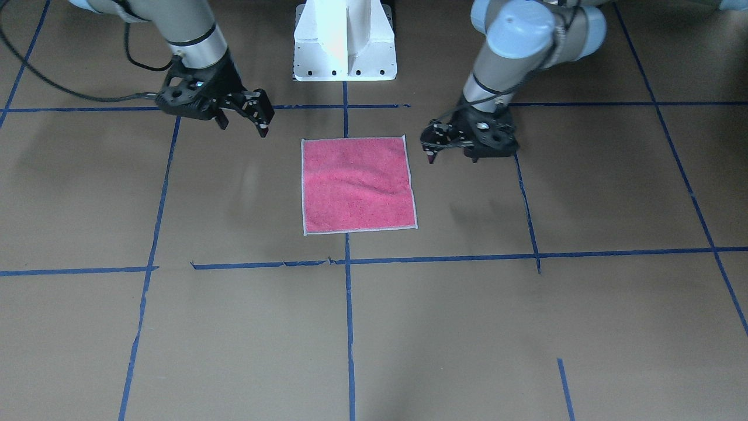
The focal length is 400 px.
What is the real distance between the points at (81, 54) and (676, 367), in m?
1.523
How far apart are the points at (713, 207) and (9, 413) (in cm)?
147.2
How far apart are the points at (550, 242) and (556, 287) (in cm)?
9.8
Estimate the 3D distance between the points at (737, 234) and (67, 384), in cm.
139.1
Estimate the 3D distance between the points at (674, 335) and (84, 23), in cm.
158.2
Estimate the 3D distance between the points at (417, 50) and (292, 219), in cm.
57.2
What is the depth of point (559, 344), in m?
0.783
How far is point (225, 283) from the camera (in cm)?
80.8
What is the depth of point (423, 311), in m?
0.800
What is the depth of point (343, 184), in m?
0.899
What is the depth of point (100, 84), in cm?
98.8
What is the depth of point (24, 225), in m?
0.840
